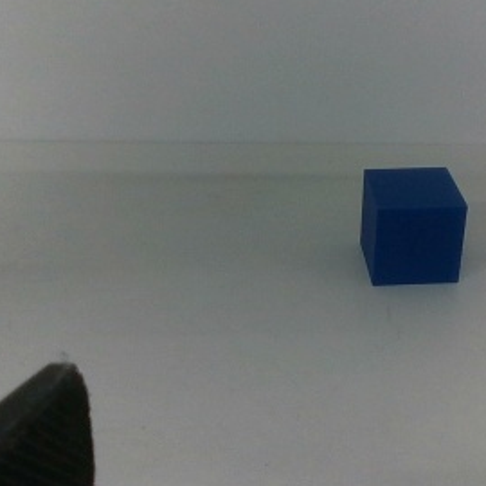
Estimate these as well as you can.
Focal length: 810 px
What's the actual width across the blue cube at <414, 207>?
5.7 centimeters

